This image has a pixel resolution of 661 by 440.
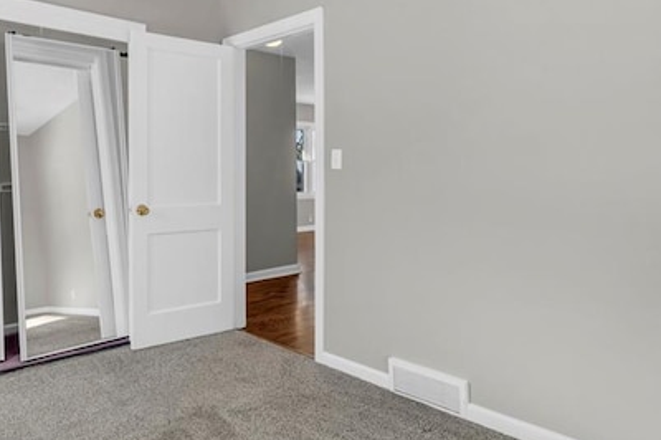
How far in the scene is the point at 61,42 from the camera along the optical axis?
3.21 metres

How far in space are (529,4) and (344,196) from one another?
142cm

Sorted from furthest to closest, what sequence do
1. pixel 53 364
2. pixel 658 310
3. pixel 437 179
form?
pixel 53 364 > pixel 437 179 > pixel 658 310

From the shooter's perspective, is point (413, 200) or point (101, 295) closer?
point (413, 200)

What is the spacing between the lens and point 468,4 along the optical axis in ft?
8.05

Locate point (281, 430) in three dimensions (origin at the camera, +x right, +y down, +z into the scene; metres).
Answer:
(-0.23, 0.95, 2.45)

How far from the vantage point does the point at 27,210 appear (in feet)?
10.3

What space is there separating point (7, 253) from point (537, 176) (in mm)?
3037

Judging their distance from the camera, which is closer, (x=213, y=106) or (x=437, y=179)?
(x=437, y=179)

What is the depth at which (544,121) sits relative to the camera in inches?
88.7

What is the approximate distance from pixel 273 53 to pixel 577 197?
4.36 m

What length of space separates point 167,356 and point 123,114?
1.62 metres

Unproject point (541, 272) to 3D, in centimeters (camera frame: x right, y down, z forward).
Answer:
(91, 22, 231)

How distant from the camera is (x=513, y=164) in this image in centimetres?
236

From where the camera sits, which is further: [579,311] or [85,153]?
[85,153]

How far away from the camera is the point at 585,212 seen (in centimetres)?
216

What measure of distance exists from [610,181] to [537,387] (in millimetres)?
945

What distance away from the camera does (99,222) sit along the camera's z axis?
11.2 feet

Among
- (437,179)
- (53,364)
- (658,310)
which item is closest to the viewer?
(658,310)

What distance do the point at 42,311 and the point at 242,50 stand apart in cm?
226

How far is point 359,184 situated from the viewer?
301 centimetres

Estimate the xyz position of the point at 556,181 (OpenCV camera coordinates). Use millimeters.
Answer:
(957, -171, 2240)

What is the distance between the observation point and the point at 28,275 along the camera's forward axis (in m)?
3.18
